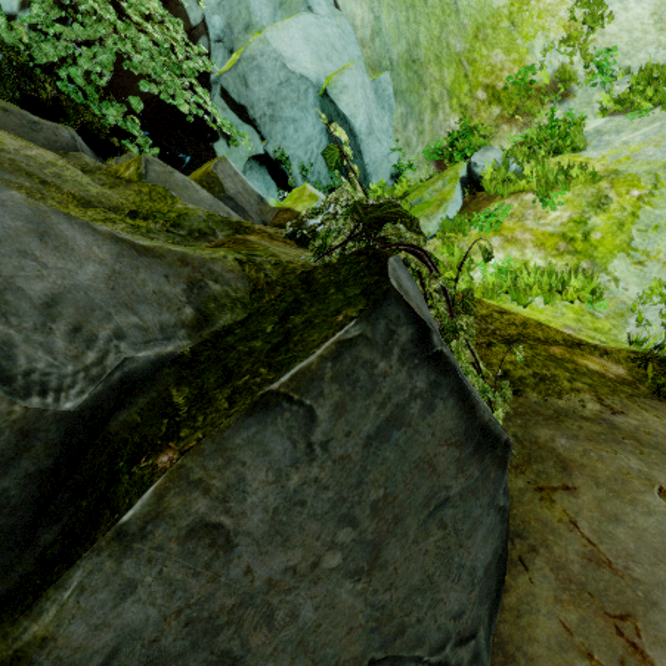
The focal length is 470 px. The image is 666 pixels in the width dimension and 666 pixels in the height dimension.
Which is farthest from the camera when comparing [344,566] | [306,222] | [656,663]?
[306,222]

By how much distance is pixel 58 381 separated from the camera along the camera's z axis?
42.2 inches

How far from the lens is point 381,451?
146 centimetres

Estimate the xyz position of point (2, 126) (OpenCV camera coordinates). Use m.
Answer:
(-3.33, -2.03, 4.92)

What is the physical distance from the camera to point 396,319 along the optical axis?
4.75 ft

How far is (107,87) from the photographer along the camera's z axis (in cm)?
865

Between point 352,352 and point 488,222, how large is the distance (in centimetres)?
768

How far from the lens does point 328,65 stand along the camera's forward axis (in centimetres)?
1247

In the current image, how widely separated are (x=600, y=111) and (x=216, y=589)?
11.8 m

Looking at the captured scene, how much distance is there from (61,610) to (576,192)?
904 centimetres

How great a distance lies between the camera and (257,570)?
1.25m

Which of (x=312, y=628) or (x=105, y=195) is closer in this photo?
(x=312, y=628)

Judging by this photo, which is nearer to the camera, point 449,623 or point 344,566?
point 344,566

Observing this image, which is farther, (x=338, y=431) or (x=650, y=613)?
(x=650, y=613)

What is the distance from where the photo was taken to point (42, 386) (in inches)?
40.6

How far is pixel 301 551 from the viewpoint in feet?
4.37

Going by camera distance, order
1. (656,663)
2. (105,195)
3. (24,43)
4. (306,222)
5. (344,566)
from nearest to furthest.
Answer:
(344,566) < (656,663) < (105,195) < (306,222) < (24,43)

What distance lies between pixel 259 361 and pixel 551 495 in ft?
7.92

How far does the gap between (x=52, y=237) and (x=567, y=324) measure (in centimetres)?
612

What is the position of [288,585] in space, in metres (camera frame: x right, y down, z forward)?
(-0.13, 0.75, 1.32)

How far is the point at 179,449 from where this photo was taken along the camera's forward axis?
1.16 meters

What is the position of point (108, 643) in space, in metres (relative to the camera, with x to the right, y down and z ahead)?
(-0.54, 0.75, 1.04)

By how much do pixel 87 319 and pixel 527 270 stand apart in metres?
7.07
